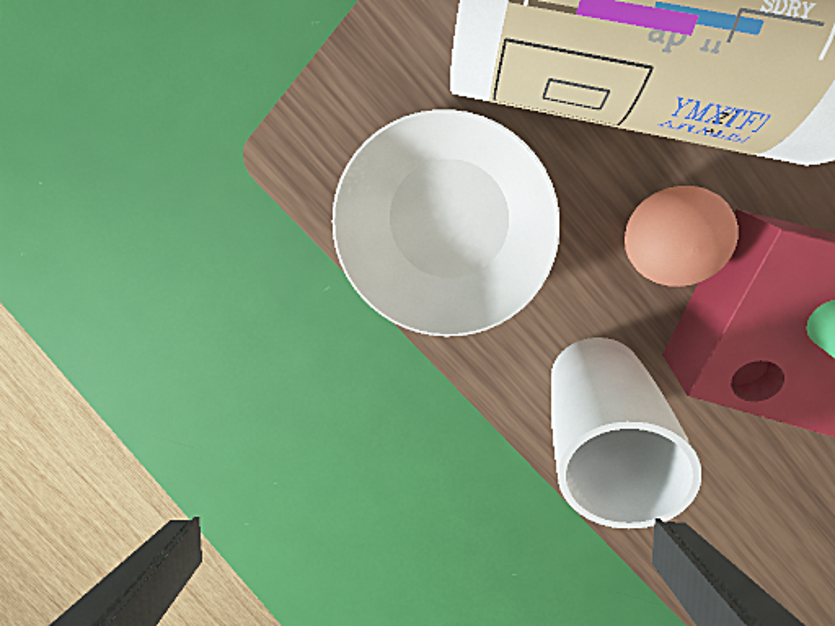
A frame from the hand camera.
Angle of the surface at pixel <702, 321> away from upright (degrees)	0 deg
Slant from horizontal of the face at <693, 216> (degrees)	37 deg
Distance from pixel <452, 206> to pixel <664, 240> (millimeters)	97mm
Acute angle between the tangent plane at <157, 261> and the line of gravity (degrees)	90 deg
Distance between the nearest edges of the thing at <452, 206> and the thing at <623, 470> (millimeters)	40mm
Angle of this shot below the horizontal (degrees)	65 deg
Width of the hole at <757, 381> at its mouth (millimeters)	20mm
